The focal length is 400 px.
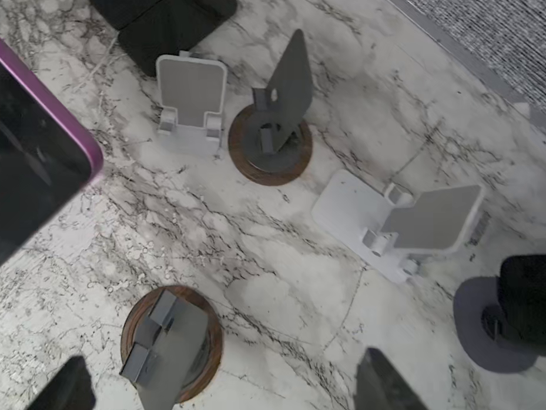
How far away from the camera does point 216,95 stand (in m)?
0.373

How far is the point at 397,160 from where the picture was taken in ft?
1.536

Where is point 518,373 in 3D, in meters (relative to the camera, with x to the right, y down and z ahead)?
(0.224, 0.144, 0.437)

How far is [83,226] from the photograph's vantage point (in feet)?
1.254

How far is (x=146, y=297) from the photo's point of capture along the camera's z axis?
37.4cm

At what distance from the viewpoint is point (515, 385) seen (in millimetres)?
434

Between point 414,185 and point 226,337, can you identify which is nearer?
point 226,337

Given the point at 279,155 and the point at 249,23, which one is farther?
the point at 249,23

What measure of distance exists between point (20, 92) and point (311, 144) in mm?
345

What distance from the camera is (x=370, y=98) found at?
0.481 metres

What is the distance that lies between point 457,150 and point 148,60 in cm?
36.8

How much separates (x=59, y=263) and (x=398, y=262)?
13.23 inches

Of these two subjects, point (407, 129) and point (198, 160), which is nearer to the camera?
point (198, 160)

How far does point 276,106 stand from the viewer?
37.0cm

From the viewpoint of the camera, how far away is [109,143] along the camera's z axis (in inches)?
15.99

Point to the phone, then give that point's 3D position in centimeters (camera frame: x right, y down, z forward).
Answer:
(11, 147), at (-11.1, -2.2, 15.0)

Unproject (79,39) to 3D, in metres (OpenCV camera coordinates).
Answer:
(-0.234, -0.186, 0.427)

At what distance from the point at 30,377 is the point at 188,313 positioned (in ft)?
0.602
